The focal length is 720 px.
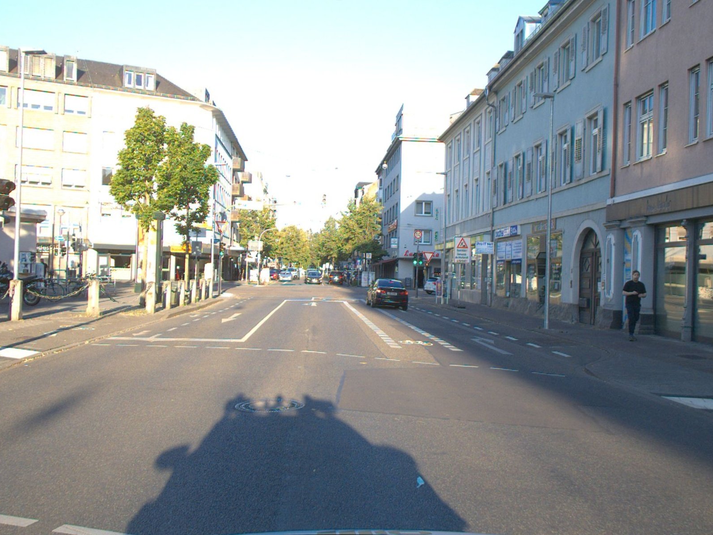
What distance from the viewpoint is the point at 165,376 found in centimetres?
1027

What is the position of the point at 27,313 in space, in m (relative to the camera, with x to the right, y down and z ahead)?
(-9.93, 1.34, 21.49)

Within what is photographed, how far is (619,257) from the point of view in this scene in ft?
74.4

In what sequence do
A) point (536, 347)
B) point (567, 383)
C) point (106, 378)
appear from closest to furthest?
point (106, 378) < point (567, 383) < point (536, 347)

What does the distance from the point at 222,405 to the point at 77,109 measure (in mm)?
61829

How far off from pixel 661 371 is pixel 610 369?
82cm

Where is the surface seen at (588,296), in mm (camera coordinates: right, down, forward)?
(8270, 992, 25893)

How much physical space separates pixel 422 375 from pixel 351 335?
6811 mm

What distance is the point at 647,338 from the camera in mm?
19420

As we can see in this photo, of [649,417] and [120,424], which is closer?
[120,424]

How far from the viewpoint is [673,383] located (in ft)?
37.7

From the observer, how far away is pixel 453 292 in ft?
160

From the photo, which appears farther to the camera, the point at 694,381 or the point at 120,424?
the point at 694,381

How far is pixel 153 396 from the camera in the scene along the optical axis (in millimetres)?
8618

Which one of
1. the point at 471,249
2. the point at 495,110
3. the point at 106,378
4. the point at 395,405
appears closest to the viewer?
the point at 395,405

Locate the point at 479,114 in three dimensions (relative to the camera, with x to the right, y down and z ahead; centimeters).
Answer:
(723, -855, 4241)

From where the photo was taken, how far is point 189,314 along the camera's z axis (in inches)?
1039

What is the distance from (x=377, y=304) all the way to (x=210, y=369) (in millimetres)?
24499

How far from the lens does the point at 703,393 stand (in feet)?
34.7

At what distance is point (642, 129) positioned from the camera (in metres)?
21.8

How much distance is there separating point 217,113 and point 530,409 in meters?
66.5

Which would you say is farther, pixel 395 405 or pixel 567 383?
pixel 567 383

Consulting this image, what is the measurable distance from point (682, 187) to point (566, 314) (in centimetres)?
900
